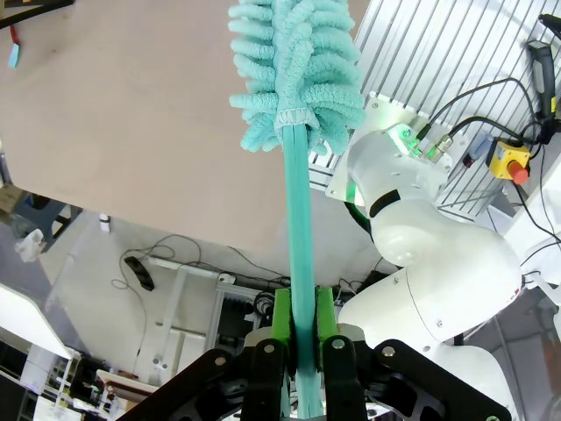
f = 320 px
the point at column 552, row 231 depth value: 0.56 m
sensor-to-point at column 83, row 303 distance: 2.56 m
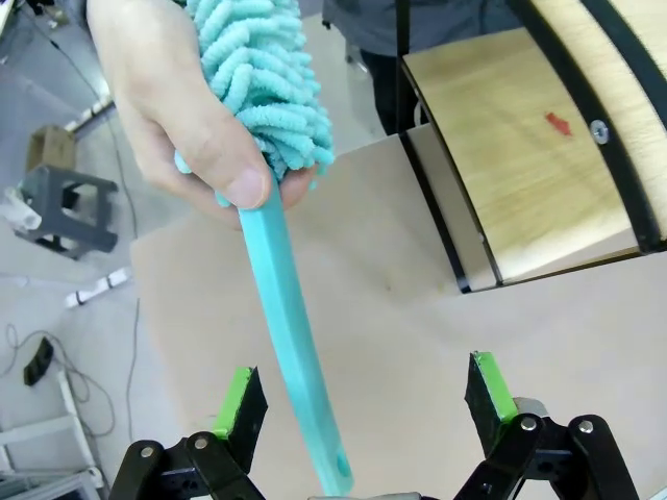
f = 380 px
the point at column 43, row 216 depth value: 1.11 m
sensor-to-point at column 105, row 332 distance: 1.44 m
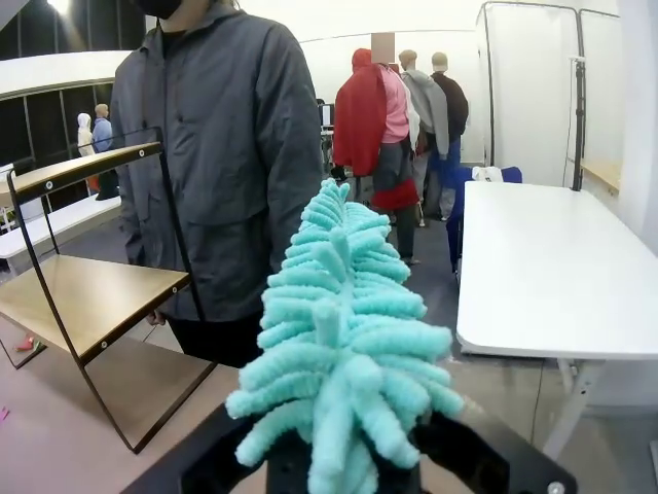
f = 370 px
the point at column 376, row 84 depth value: 2.02 m
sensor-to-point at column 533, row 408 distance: 1.31 m
